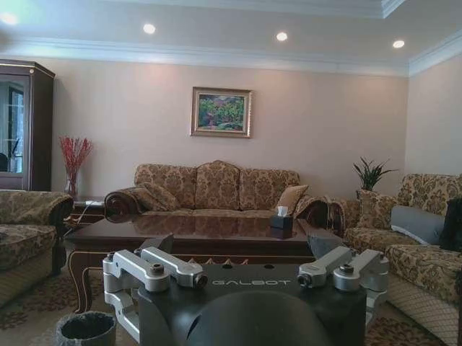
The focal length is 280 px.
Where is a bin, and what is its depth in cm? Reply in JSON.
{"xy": [87, 328], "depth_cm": 122.3}
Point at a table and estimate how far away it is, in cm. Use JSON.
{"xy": [195, 233], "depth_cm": 178.2}
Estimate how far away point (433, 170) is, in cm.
340.2
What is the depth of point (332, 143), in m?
3.808
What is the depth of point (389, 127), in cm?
385.2
